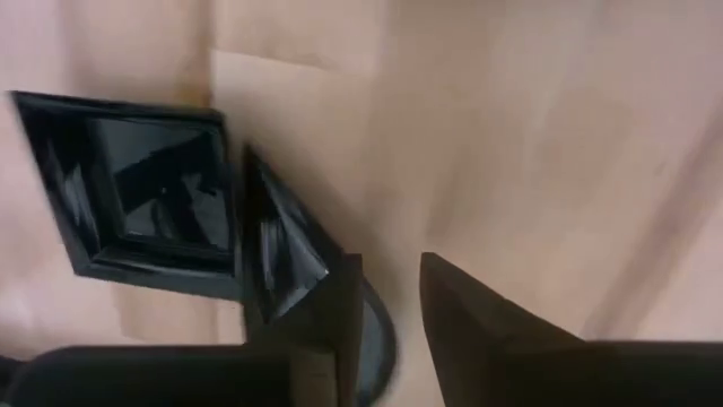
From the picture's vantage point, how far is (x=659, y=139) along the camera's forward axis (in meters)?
0.096

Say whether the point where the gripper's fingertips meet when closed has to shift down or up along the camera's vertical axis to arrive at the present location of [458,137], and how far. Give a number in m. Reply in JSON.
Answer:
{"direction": "up", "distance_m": 0.038}

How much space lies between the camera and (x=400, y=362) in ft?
0.485

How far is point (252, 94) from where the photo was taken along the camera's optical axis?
0.109m

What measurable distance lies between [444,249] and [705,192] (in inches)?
2.86

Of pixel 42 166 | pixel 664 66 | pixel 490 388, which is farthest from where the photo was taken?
pixel 42 166

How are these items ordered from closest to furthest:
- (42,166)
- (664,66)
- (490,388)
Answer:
(490,388) < (664,66) < (42,166)

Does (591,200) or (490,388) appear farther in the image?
(591,200)

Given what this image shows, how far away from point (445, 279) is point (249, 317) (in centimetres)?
7.9

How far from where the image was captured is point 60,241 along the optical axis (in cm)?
15.0

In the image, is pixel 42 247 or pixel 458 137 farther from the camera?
pixel 42 247

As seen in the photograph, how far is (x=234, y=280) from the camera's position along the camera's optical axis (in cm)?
12.4

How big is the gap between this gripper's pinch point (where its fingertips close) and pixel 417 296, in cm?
2.9

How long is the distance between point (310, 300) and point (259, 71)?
0.069 metres

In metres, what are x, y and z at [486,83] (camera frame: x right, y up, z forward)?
(0.034, 0.032, 0.097)

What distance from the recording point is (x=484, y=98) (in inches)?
3.89

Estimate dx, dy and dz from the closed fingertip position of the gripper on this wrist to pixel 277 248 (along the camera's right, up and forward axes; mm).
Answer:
(-37, 5, 9)

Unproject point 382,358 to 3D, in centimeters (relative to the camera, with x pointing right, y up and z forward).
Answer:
(0.9, -5.8, 13.8)

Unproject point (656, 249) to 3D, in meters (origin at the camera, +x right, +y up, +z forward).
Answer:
(0.090, -0.013, 0.109)

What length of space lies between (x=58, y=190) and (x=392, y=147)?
107 millimetres

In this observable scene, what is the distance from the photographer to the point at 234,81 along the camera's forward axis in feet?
0.355

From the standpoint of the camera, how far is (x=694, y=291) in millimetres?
113

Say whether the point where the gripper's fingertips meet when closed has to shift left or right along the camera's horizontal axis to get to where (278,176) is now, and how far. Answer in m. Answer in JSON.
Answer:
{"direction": "left", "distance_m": 0.036}

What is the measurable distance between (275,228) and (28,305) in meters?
0.148

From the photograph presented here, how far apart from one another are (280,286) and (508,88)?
9.2 cm

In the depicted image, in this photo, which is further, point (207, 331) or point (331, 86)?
point (207, 331)

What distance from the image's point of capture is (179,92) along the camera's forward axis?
112 millimetres
